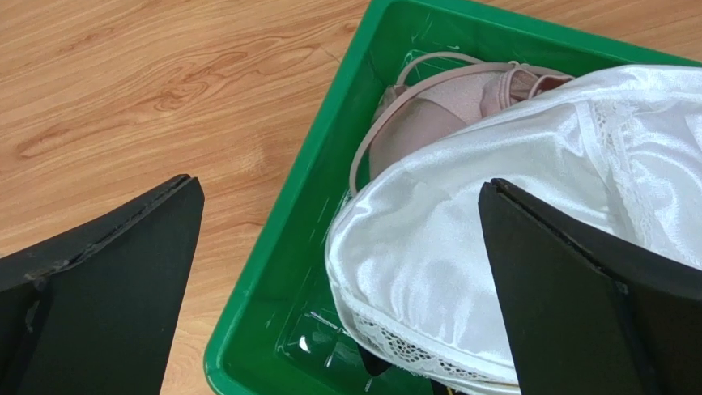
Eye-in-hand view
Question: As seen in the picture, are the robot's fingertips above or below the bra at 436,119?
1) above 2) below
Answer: 2)

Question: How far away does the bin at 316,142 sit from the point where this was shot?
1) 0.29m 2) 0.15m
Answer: 1)

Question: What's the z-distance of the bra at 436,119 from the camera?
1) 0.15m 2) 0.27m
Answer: 2)

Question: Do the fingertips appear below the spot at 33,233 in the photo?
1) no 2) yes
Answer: 1)

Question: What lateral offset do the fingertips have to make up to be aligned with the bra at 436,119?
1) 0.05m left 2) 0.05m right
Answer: 2)

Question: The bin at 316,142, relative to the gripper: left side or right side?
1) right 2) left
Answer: 2)

